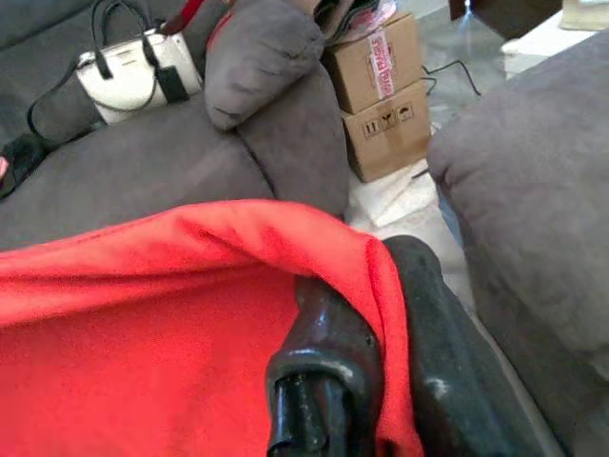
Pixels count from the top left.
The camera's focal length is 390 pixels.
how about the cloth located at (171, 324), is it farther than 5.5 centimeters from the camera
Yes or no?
yes

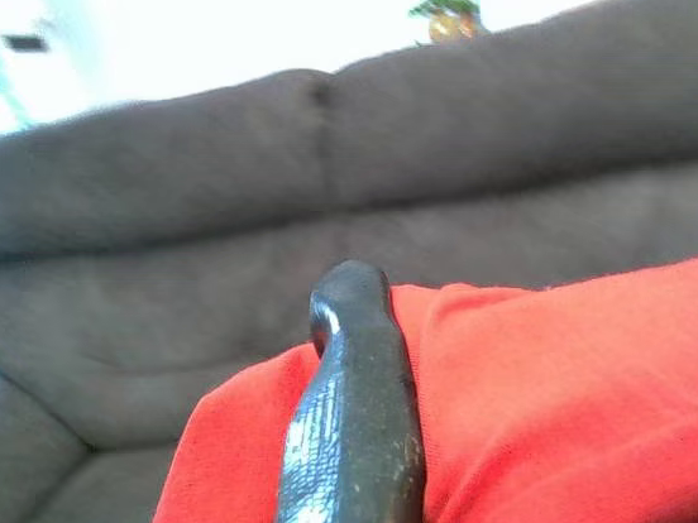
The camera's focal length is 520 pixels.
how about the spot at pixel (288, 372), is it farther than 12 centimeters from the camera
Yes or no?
no

